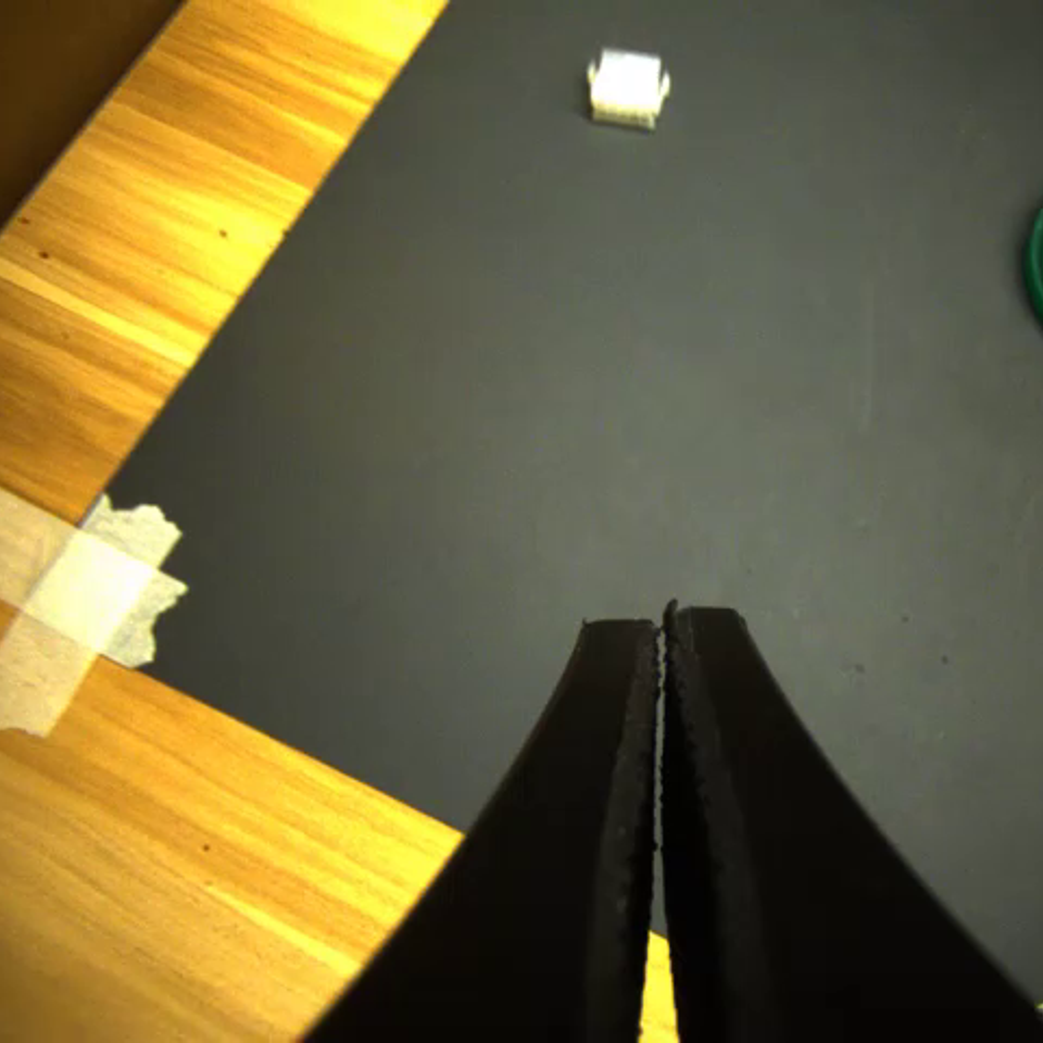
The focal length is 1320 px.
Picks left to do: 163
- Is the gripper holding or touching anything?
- No, the gripper's fingers are nearly closed with nothing held between them.
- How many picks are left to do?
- 163 picks
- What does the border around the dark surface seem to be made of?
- It seems to be made of wood.
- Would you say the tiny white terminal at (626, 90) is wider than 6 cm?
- no
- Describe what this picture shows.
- A black two-fingered gripper is above a dark grey surface with wooden edges, with a small white plastic piece near the top, part of a green object at the right and pale tape at a corner on the left.
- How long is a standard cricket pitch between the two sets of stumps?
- A standard cricket pitch is 22 yards long, or about 20 metres.
